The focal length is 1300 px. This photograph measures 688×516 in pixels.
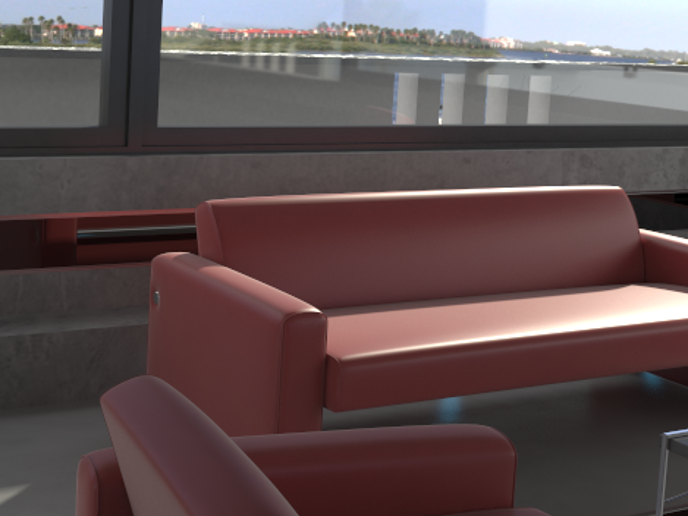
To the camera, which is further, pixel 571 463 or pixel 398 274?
pixel 398 274

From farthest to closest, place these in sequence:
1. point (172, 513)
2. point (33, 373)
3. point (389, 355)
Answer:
point (33, 373) > point (389, 355) > point (172, 513)

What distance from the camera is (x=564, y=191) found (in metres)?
6.05

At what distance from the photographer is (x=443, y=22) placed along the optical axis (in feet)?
21.6

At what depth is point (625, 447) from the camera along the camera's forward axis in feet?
17.3

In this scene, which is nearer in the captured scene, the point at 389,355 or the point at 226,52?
the point at 389,355

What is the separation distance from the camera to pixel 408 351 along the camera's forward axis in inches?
177

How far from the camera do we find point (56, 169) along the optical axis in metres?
5.43

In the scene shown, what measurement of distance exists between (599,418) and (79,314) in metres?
2.24

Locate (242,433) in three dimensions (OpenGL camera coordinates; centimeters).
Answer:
(-35, -60, -450)

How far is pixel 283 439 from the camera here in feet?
9.90

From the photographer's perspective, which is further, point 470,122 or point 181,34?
point 470,122

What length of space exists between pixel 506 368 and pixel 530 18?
9.04 ft

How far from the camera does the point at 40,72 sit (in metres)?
5.46

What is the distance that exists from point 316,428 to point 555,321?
1.13 metres

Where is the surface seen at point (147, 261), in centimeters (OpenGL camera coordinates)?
(-87, -2, -575)

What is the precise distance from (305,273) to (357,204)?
1.35 feet

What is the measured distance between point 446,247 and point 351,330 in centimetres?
100

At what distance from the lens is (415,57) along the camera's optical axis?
653cm

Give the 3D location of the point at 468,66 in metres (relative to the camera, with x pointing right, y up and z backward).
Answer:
(0.64, 0.99, -6.73)

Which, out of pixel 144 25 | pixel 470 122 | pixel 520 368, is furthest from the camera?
pixel 470 122

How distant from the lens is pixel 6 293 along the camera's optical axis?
5.41 m

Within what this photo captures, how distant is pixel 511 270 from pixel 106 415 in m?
3.30
